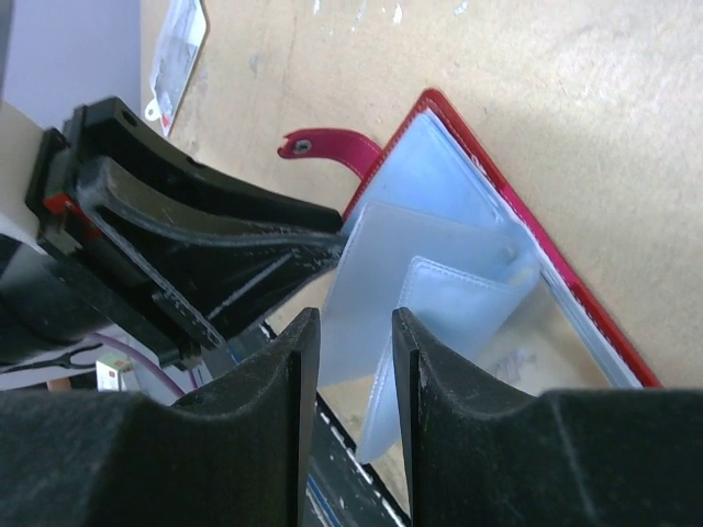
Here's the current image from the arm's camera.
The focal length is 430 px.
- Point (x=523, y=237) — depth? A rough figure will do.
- The scene depth at point (x=523, y=237) is 15 cm.
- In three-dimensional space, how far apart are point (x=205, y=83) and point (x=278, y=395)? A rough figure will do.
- Point (x=205, y=83) and point (x=278, y=395) are 38 cm apart.
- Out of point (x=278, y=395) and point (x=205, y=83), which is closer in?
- Looking at point (x=278, y=395) and point (x=205, y=83), the camera sits closer to point (x=278, y=395).
